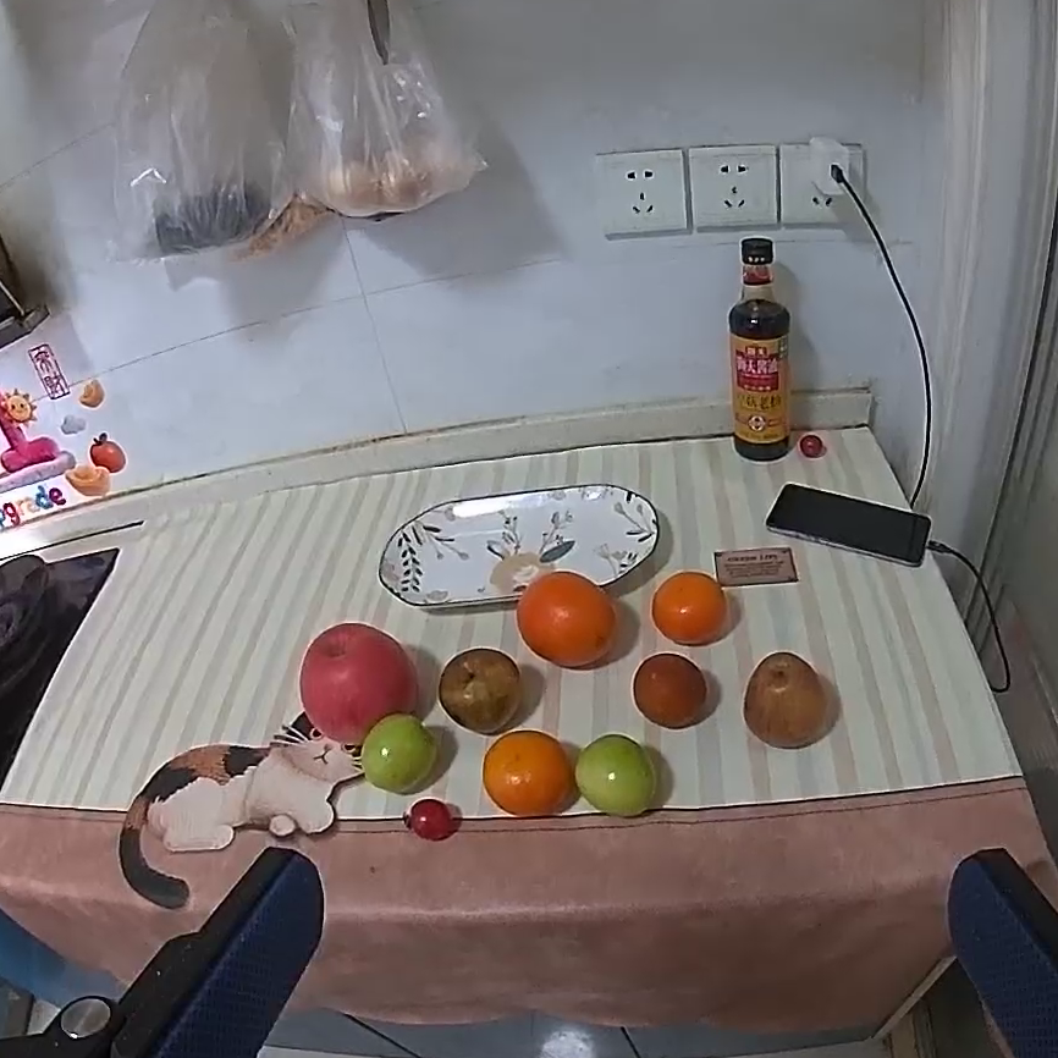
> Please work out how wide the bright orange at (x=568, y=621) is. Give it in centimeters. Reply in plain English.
The bright orange at (x=568, y=621) is roughly 8.7 centimetres across.
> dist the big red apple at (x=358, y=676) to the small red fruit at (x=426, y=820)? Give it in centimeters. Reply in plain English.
Straight-line distance, the big red apple at (x=358, y=676) to the small red fruit at (x=426, y=820): 12.7 centimetres.
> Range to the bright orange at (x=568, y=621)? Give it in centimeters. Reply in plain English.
Seen from the camera, the bright orange at (x=568, y=621) lies at a depth of 60.5 centimetres.
